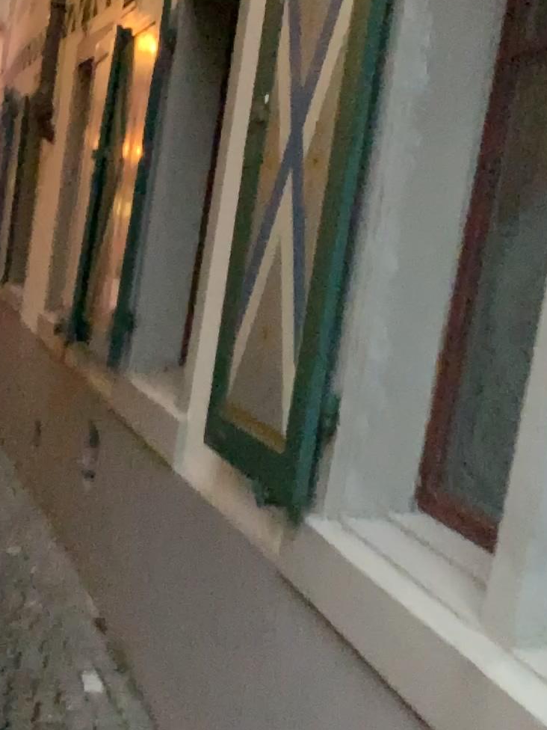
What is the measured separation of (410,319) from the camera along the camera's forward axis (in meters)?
2.51

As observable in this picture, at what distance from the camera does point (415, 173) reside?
2.49 m

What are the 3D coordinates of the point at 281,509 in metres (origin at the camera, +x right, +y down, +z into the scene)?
(0.02, 0.33, 2.70)

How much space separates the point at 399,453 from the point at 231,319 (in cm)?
79

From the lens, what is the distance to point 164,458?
3979 millimetres

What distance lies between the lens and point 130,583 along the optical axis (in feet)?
14.0

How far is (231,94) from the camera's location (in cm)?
364

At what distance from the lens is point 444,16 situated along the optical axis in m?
2.47

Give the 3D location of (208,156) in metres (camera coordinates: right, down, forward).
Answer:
(-0.22, -0.73, 4.24)

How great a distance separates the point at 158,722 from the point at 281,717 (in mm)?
1047

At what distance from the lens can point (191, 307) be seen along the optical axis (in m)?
4.48

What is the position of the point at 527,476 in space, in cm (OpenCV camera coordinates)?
(38, 17, 177)

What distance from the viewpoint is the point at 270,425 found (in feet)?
9.39

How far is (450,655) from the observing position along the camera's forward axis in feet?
6.09
